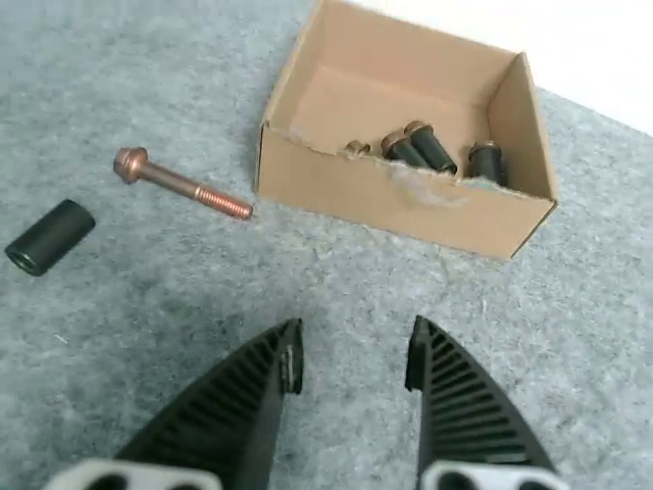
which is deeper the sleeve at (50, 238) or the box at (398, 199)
the box
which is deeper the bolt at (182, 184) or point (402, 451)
the bolt at (182, 184)
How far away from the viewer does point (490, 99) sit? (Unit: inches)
around 13.8 in
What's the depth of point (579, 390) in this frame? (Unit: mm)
around 220 mm
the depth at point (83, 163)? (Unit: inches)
around 9.6 in
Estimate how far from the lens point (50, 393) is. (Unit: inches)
around 6.8 in
